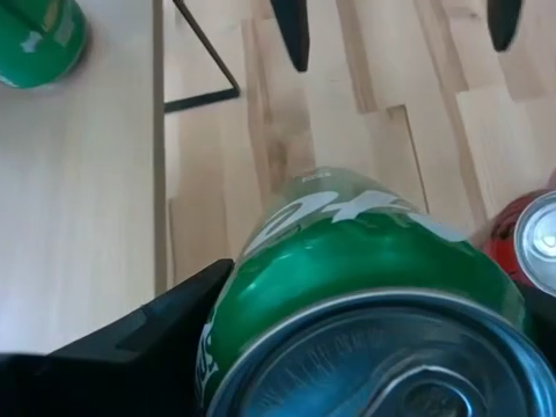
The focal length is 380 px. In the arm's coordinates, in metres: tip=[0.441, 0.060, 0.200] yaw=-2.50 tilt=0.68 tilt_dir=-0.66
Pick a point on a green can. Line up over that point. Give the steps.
Green can: at (370, 314)
Going straight down, the gripper lands at: (349, 277)
Offset right in the image: about 0.008 m
Offset up in the image: about -0.012 m
Image right, in the arm's axes = (cos(yaw), sin(yaw)) = (cos(-2.50), sin(-2.50)) = (-0.801, -0.598)
Image up, in the arm's axes = (-sin(yaw), cos(yaw)) = (0.598, -0.801)
Move = offset right * image right + offset up * image up = 0.008 * (-0.801, -0.598) + (-0.012) * (0.598, -0.801) = (-0.014, 0.005) m
Goal = tip + move = (0.441, 0.060) + (-0.014, 0.005) = (0.427, 0.065) m
Length of the move = sqrt((-0.014)^2 + 0.005^2) = 0.015 m
Lined up before moving (within 0.02 m)? 0.015 < 0.02, so yes
